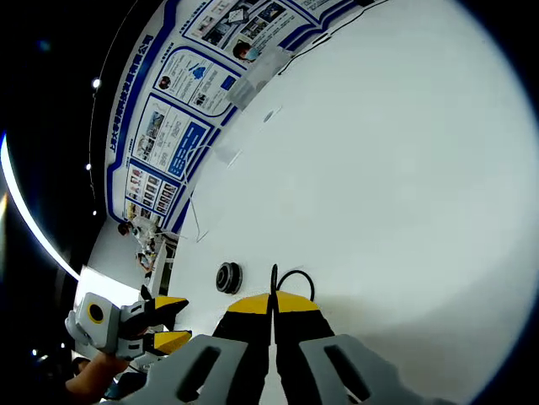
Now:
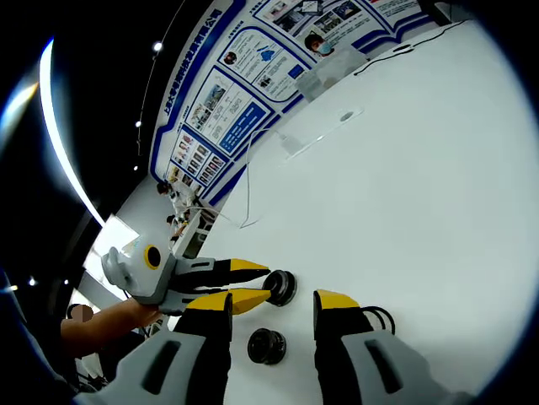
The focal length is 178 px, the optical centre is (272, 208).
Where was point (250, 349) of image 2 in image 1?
hidden
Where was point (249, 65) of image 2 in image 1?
[183, 86]
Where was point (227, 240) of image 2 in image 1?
[190, 258]
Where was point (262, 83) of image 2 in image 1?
[198, 102]
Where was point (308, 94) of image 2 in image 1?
[241, 103]
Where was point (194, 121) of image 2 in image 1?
[140, 153]
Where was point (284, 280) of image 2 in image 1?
[229, 270]
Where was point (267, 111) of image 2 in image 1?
[207, 128]
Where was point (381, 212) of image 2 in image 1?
[294, 189]
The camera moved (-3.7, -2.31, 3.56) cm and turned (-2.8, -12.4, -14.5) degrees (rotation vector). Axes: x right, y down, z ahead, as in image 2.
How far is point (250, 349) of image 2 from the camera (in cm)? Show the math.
Match in image 1: hidden, so can't triangulate
Depth by eye ≈ 14.4 cm
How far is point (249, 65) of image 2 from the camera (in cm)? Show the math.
Match in image 1: (183, 86)
Lens distortion: too large to triangulate
Depth by eye ≈ 159.9 cm
